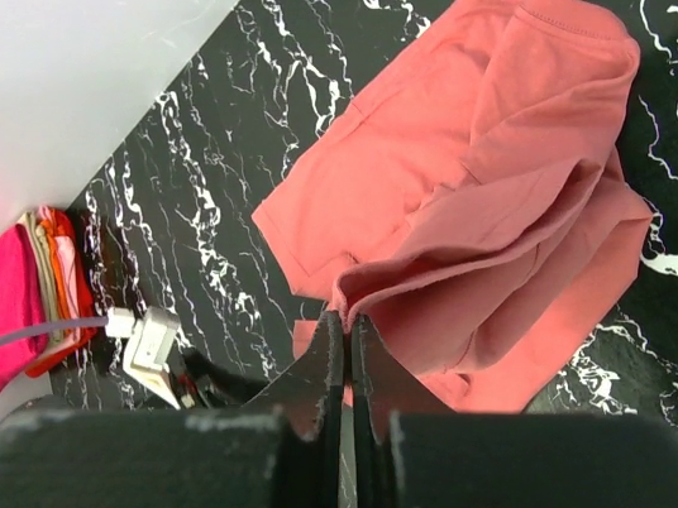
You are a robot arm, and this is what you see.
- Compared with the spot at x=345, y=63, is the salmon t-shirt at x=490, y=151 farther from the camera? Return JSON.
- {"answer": false}
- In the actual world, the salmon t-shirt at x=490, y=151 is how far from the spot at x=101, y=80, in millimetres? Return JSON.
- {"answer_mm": 510}
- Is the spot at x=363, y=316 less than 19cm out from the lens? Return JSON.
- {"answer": true}
